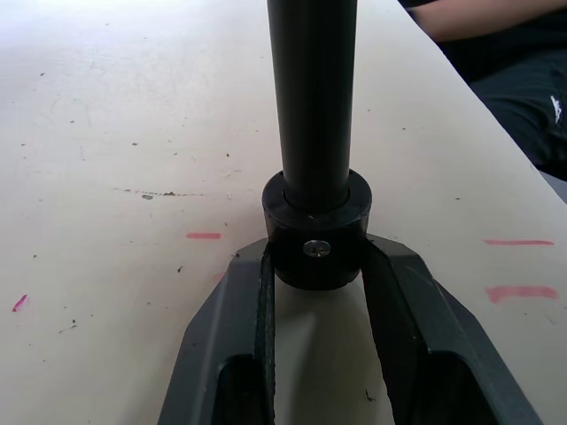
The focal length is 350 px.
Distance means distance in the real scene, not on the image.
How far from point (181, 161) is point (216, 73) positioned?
87mm

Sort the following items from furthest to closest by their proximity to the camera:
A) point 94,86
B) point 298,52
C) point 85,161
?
point 94,86, point 85,161, point 298,52

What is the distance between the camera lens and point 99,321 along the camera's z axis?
0.098 meters

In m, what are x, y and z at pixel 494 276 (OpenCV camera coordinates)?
(0.065, 0.020, 0.109)

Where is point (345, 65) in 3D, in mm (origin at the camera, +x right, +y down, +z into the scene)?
(11, -27, 63)

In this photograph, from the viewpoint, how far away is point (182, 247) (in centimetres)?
11.6

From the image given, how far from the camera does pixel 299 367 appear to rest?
9.0cm

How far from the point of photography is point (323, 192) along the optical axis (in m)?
0.079

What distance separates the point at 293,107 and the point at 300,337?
61 mm

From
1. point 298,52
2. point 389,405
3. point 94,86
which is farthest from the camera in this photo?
point 94,86

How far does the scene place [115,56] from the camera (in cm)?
23.0

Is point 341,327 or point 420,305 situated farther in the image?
point 341,327

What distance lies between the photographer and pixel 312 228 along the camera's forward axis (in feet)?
0.258

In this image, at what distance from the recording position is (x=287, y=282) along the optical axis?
0.096 meters

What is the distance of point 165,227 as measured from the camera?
12.2cm

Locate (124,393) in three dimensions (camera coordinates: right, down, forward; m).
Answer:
(-0.040, 0.044, 0.085)

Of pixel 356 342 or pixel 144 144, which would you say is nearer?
pixel 356 342

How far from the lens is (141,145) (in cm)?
15.9

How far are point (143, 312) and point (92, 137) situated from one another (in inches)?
4.11

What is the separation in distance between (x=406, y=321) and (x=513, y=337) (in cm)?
5.4

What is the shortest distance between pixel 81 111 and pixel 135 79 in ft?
0.130

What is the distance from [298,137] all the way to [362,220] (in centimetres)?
2.5

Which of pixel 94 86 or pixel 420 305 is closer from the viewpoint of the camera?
pixel 420 305
